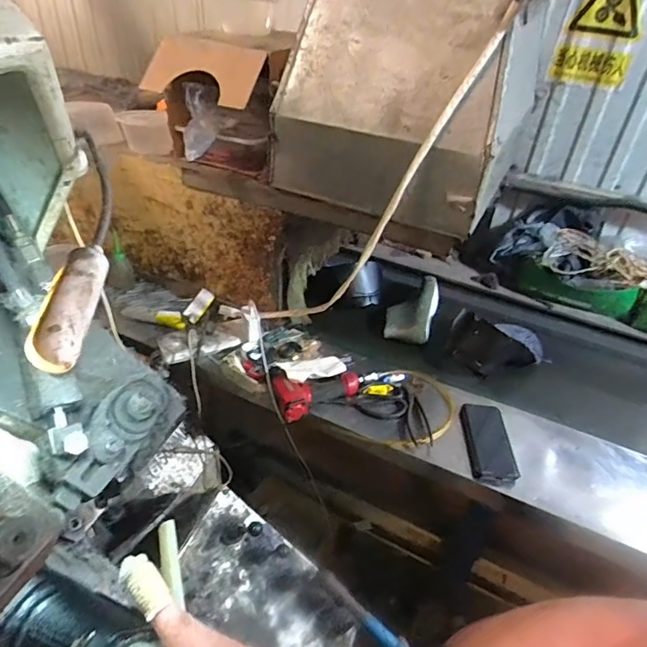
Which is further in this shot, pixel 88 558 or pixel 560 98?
pixel 560 98

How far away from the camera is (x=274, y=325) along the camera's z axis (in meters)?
1.174

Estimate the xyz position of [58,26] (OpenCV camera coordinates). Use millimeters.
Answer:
(-1073, -1203, 1900)

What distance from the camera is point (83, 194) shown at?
123.1cm

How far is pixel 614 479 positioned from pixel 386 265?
80.6 centimetres

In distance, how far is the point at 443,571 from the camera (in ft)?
4.562

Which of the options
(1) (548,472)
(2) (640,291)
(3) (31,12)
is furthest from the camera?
(3) (31,12)

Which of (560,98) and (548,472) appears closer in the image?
(548,472)

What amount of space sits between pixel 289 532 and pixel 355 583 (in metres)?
0.312

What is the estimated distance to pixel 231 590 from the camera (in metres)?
0.732

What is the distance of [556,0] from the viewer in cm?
112.1

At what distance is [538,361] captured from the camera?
116.9 cm

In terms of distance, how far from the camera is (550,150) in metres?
1.302

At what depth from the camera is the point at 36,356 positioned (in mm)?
217

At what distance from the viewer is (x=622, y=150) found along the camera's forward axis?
3.976ft

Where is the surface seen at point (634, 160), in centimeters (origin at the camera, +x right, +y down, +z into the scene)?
(79.9, -41.9, 120.6)

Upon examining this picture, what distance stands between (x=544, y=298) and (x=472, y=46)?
792 millimetres

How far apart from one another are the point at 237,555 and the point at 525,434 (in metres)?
0.593

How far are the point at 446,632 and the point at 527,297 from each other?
3.326ft

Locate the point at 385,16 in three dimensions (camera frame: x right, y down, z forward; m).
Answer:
(0.107, -0.526, 0.803)

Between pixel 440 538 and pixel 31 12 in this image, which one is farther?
pixel 31 12

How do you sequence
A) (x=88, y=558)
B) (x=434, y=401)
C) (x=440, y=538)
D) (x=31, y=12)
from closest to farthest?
(x=88, y=558)
(x=434, y=401)
(x=440, y=538)
(x=31, y=12)

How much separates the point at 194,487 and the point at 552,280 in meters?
1.069
